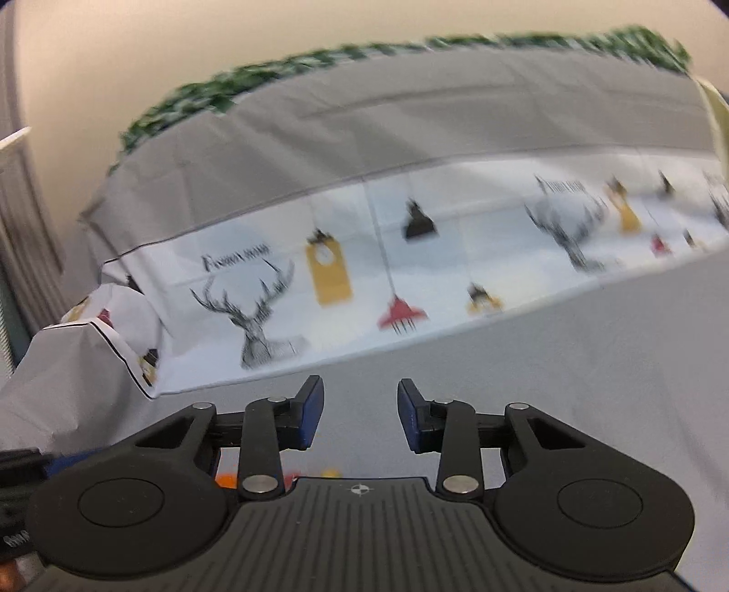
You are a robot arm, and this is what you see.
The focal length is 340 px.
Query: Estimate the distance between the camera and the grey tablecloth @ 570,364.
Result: About 14.6 in.
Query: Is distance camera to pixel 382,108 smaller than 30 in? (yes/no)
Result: Yes
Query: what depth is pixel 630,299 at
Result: Close to 17.1 in.
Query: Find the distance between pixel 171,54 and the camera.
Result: It's roughly 23.2 in from the lens.
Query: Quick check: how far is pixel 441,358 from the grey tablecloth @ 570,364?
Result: It comes to 7.0 in.
